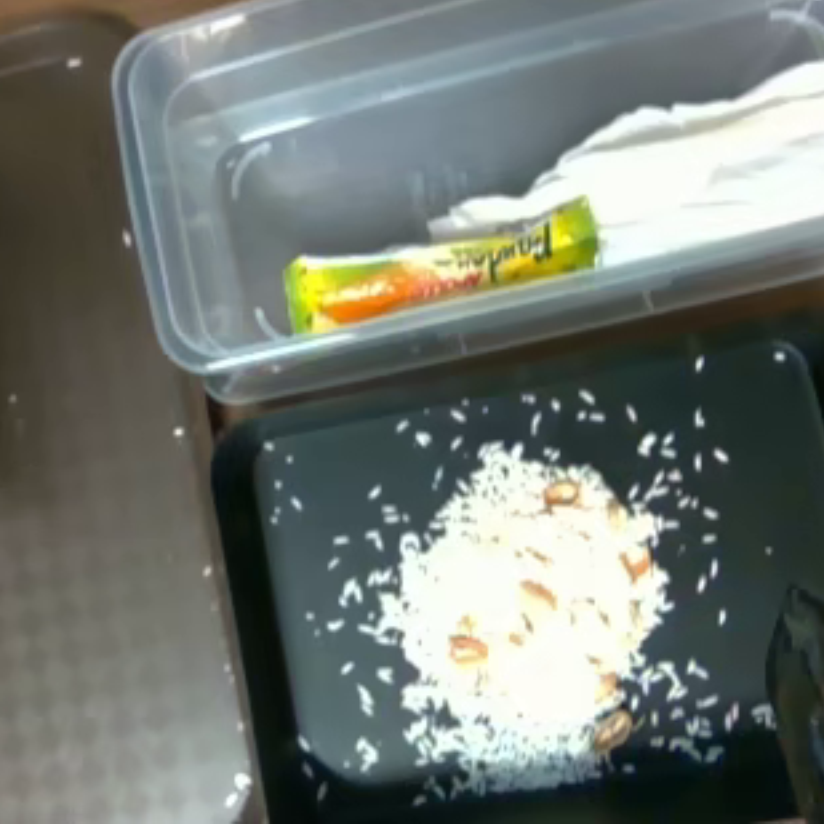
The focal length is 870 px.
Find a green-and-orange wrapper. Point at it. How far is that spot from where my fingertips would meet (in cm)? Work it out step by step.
Where the fingertips would meet: at (328, 658), depth ~ 9.5 cm
Green-and-orange wrapper: at (342, 289), depth ~ 37.1 cm
Forward = object depth - fingertip depth = 37.1 - 9.5 = 27.6 cm
Right of the fingertips ~ 0.5 cm
Down from the fingertips ~ -5.7 cm
Straight-line distance = sqrt(forward**2 + right**2 + down**2) = sqrt(27.6**2 + 0.5**2 + (-5.7)**2) = 28.2 cm
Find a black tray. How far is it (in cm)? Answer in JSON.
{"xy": [822, 529], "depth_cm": 35.8}
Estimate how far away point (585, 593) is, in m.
0.365
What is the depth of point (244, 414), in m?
0.399
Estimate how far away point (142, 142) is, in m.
0.326
